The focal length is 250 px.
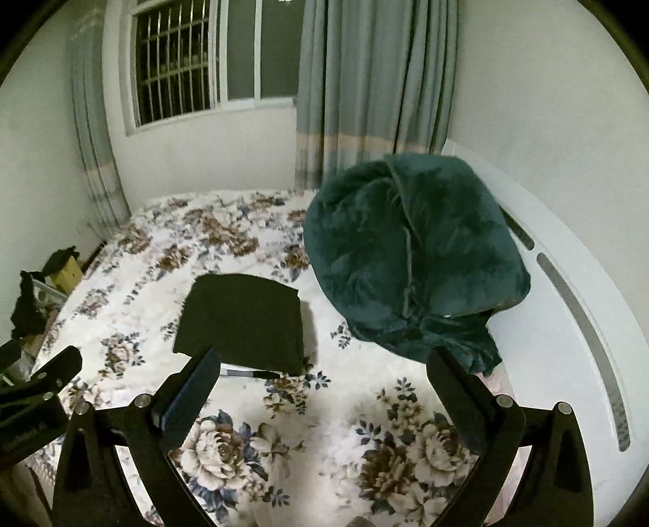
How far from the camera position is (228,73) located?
1115mm

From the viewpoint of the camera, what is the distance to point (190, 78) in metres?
1.149

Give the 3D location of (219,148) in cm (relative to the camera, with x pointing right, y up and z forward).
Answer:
(-64.9, 79.5, 134.7)

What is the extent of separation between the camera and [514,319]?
63.1 cm

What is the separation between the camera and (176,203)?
4.176ft

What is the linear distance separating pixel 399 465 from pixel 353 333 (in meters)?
0.403

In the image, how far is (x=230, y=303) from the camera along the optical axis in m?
0.564

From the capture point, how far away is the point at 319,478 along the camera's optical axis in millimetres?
416

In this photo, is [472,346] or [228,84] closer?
[472,346]

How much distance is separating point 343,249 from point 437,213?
32.1cm

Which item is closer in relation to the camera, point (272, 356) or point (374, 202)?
point (272, 356)

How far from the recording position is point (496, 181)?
0.771m

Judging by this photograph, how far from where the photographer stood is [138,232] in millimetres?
1053

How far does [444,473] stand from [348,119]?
5.109 ft

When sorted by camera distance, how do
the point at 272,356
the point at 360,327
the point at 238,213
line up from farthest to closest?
the point at 238,213, the point at 360,327, the point at 272,356

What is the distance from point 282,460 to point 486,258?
0.763 m

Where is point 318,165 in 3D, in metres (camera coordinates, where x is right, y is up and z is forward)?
(-0.025, 0.632, 1.369)

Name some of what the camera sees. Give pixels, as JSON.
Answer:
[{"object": "white headboard", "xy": [568, 292]}]
